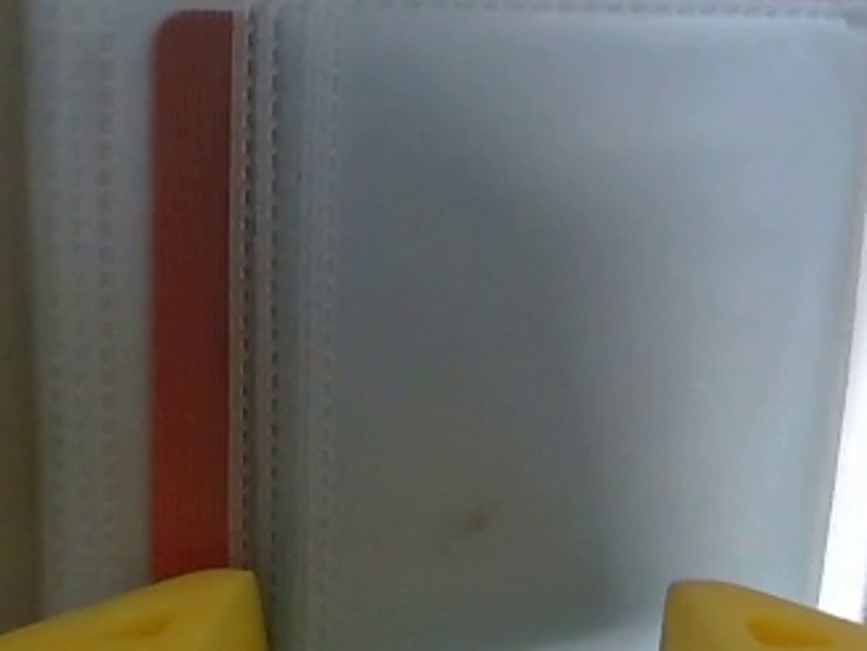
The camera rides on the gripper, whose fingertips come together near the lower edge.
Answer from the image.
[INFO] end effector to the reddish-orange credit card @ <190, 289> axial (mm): 7
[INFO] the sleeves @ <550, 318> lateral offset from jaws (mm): right: 8
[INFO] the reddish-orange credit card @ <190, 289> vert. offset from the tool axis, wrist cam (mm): up: 31
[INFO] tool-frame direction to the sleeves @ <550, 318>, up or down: up
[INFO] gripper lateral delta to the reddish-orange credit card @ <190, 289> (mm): left: 23
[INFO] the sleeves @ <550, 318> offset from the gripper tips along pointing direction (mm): 12
